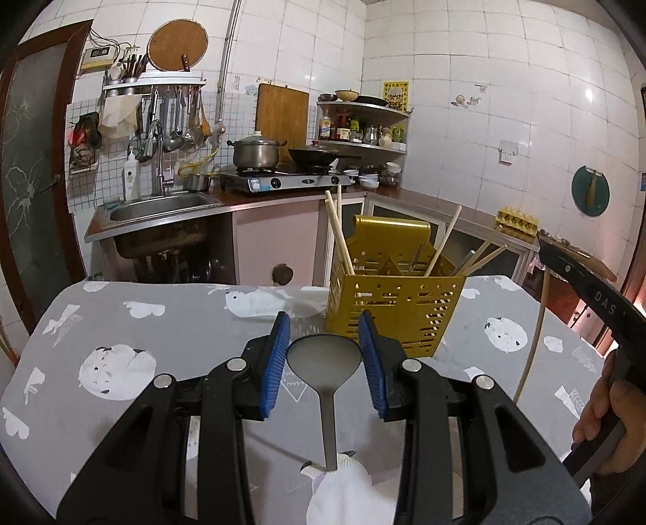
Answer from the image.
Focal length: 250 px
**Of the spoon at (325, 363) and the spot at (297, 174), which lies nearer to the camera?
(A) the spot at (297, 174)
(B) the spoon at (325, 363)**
B

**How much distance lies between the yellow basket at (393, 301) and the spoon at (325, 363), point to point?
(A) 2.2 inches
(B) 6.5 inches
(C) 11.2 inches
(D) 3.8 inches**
B

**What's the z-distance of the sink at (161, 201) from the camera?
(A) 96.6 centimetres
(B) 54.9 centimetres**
A

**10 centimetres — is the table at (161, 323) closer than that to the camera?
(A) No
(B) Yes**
A

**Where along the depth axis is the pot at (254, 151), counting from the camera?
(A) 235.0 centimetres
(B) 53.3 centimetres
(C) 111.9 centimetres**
C

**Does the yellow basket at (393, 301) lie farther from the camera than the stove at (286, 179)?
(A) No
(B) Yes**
A

